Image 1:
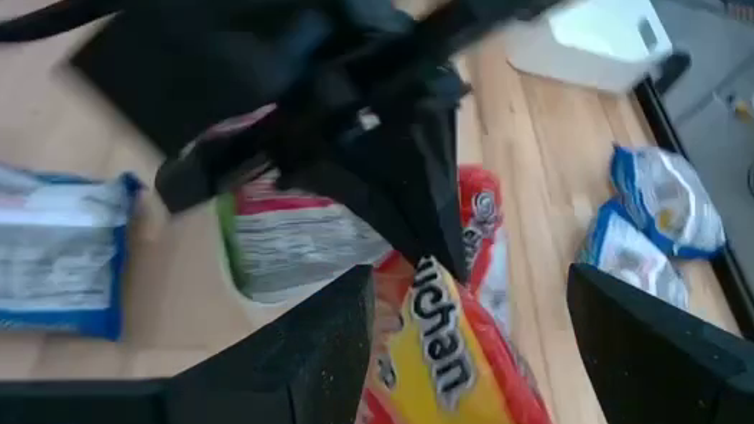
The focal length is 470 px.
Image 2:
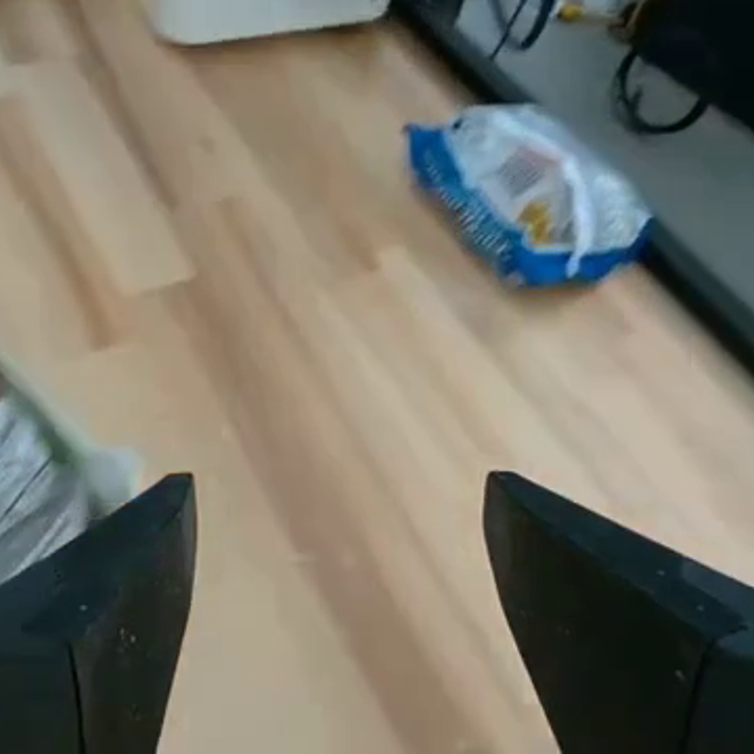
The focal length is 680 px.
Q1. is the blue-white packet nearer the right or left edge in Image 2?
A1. right

